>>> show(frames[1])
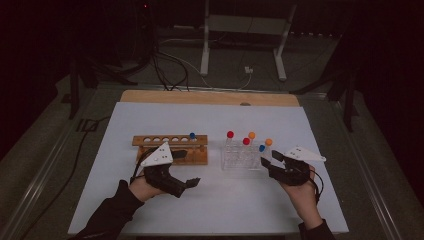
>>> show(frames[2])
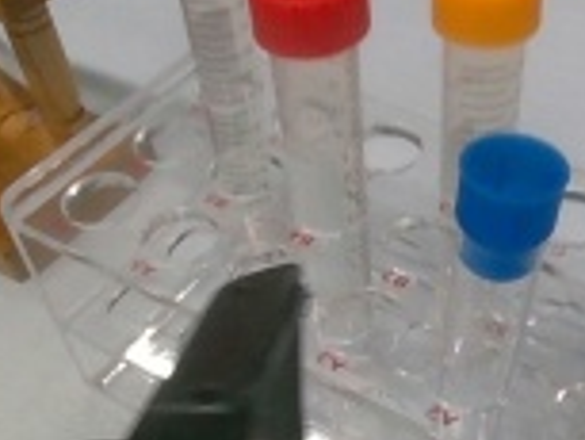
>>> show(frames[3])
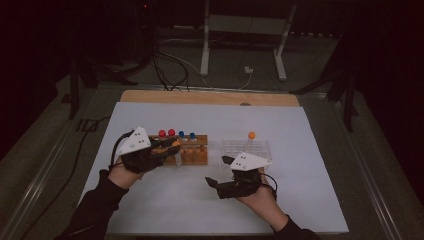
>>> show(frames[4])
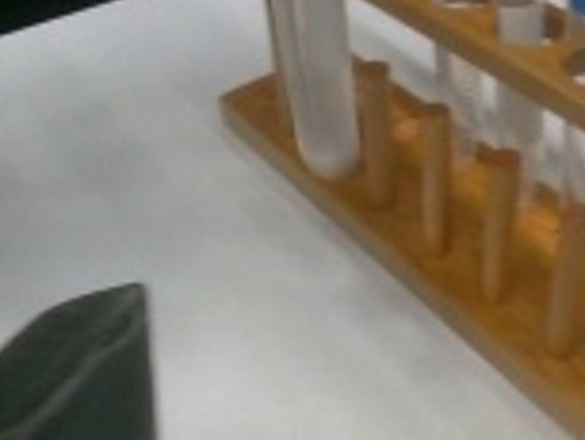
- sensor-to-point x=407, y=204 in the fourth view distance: 30.9 centimetres
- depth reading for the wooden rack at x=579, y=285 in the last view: 22.6 centimetres
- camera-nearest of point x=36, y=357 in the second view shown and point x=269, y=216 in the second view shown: point x=269, y=216 in the second view shown
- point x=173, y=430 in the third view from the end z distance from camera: 7.3 centimetres
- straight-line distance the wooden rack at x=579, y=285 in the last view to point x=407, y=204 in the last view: 9.4 centimetres
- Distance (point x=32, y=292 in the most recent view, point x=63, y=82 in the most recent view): 14.7 centimetres
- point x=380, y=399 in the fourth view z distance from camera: 26.2 centimetres
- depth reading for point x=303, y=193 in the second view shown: 17.8 centimetres
